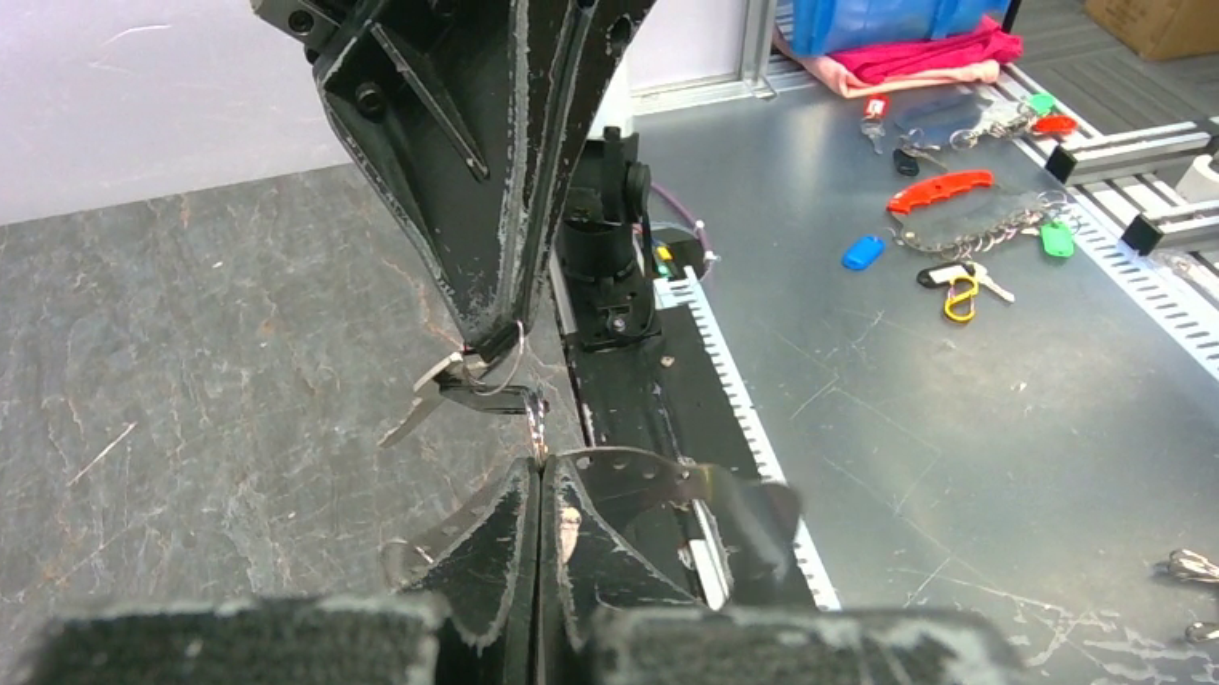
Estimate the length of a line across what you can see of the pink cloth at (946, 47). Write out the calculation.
Real span ≈ 21.3 cm
Opposite edges: (843, 64), (1017, 36)
Span in the image = √((1017 − 843)² + (64 − 36)²) = 176 px
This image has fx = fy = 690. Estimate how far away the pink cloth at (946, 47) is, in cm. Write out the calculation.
Distance from the camera = focal length × real span ÷ span in the image = 690 × 21.3 ÷ 176 = 83.5 cm
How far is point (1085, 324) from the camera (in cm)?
55.3
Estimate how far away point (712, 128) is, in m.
0.784
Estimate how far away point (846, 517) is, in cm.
46.7
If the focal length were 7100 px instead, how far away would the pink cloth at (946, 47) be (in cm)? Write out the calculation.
Distance from the camera = focal length × real span ÷ span in the image = 7100 × 21.3 ÷ 176 = 859.3 cm
